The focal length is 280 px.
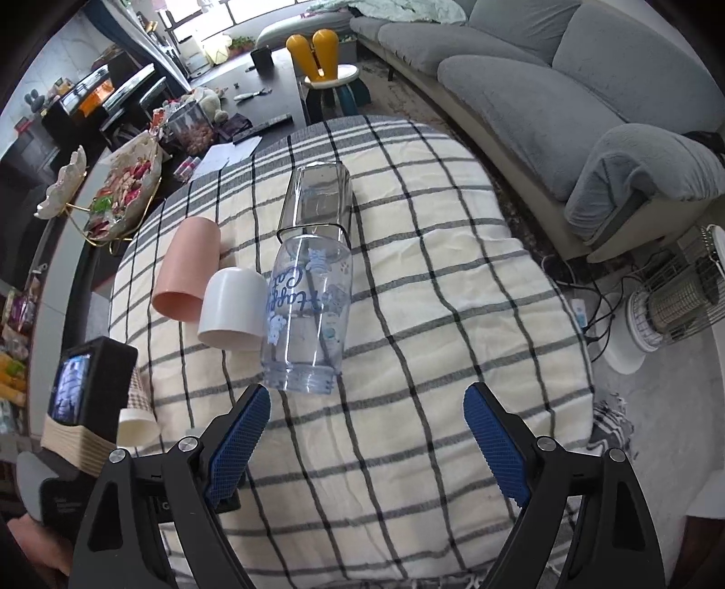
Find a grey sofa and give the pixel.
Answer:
(589,113)

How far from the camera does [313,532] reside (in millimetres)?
189

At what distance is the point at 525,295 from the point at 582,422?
0.14 meters

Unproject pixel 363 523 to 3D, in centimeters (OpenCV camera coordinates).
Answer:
(-0.3, 18.1, 18.9)

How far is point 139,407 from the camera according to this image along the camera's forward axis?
0.21m

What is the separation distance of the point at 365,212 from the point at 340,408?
0.671ft

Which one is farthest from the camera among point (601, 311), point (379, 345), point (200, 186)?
point (601, 311)

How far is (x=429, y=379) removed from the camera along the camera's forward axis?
0.23 metres

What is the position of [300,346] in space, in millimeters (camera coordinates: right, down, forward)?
(-46, 24, 190)

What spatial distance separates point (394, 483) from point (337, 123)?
46.8cm

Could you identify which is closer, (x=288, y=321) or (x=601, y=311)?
(x=288, y=321)

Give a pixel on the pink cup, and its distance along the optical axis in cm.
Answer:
(186, 272), 22.8 cm

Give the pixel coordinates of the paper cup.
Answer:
[136,422]

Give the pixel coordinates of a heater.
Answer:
(670, 308)

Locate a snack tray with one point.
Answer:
(122, 190)

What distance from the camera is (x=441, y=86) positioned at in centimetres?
77.0

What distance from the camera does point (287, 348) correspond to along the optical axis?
18.9 cm

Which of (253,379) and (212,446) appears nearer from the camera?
(212,446)

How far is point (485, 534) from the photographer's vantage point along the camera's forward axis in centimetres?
16.9

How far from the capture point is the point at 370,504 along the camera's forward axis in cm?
19.5

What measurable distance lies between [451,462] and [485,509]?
0.194 ft

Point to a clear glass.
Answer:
(316, 200)

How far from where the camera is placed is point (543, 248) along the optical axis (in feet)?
2.47
